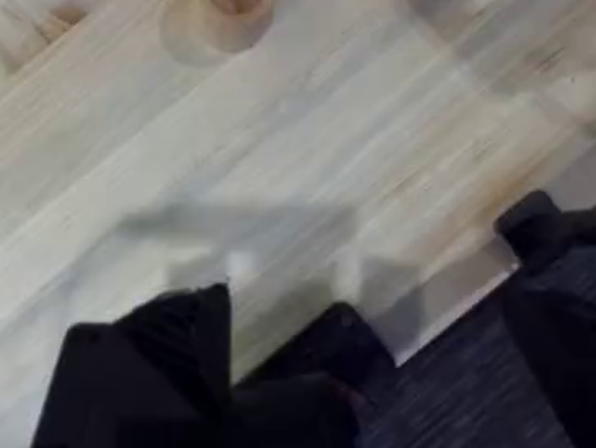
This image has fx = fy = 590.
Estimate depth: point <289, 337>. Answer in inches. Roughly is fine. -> 18 in
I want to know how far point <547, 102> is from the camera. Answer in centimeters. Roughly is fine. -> 49 cm
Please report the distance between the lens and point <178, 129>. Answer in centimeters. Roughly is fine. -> 45 cm
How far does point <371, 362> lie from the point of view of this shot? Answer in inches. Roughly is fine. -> 18 in
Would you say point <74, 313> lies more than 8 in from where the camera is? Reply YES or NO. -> YES
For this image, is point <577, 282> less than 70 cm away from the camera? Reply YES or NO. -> NO
